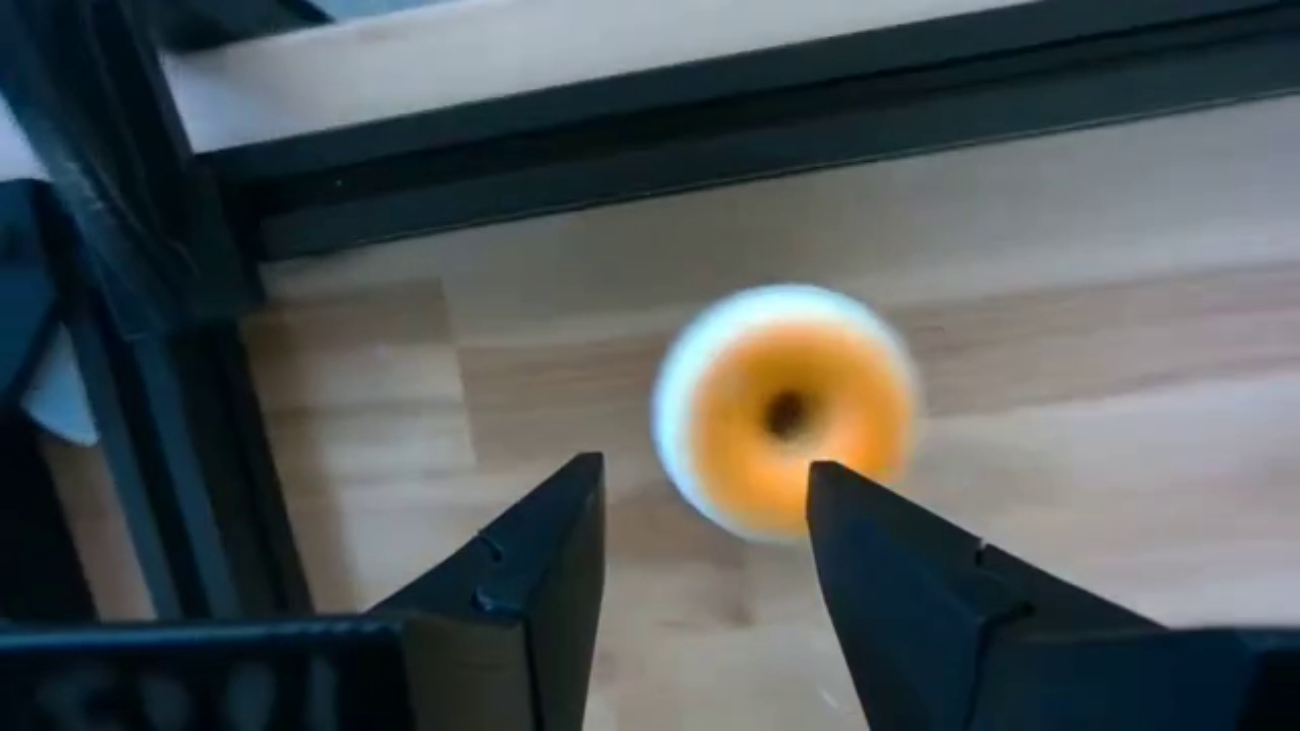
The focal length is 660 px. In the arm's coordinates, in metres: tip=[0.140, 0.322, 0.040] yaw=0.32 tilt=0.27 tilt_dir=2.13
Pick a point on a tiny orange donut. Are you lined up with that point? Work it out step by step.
Tiny orange donut: at (787, 415)
Going straight down, the gripper lands at: (712, 444)
Gap right in the image ≈ 0.017 m
Gap up in the image ≈ 0.006 m
Image right, in the arm's axes = (cos(yaw), sin(yaw)) = (cos(0.32), sin(0.32)) = (0.949, 0.315)
Image up, in the arm's axes = (-sin(yaw), cos(yaw)) = (-0.315, 0.949)
Move = gap right × image right + gap up × image up = 0.017 × (0.949, 0.315) + 0.006 × (-0.315, 0.949) = (0.014, 0.011) m
New position = tip + move = (0.140, 0.322) + (0.014, 0.011) = (0.154, 0.333) m
Length of the move = √(0.014² + 0.011²) = 0.018 m
Lined up (within 0.02 m)? 0.018 < 0.02, so yes
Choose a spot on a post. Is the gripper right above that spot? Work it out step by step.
Post: at (122, 344)
Going straight down, the gripper lands at: (712, 444)
Gap right in the image ≈ -0.140 m
Gap up in the image ≈ 0.022 m
Image right, in the arm's axes = (cos(yaw), sin(yaw)) = (cos(0.32), sin(0.32)) = (0.949, 0.315)
Image up, in the arm's axes = (-sin(yaw), cos(yaw)) = (-0.315, 0.949)
Move = gap right × image right + gap up × image up = -0.140 × (0.949, 0.315) + 0.022 × (-0.315, 0.949) = (-0.140, -0.023) m
New position = tip + move = (0.140, 0.322) + (-0.140, -0.023) = (0.000, 0.299) m
Length of the move = √((-0.140)² + (-0.023)²) = 0.142 m
Lined up (within 0.02 m)? 0.142 ≥ 0.02, so no
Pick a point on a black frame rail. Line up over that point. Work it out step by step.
Black frame rail: at (612, 163)
Going straight down, the gripper lands at: (712, 444)
Gap right in the image ≈ -0.024 m
Gap up in the image ≈ 0.065 m
Image right, in the arm's axes = (cos(yaw), sin(yaw)) = (cos(0.32), sin(0.32)) = (0.949, 0.315)
Image up, in the arm's axes = (-sin(yaw), cos(yaw)) = (-0.315, 0.949)
Move = gap right × image right + gap up × image up = -0.024 × (0.949, 0.315) + 0.065 × (-0.315, 0.949) = (-0.043, 0.054) m
New position = tip + move = (0.140, 0.322) + (-0.043, 0.054) = (0.097, 0.376) m
Length of the move = √((-0.043)² + 0.054²) = 0.069 m
Lined up before the move (within 0.02 m)? 0.069 ≥ 0.02, so no
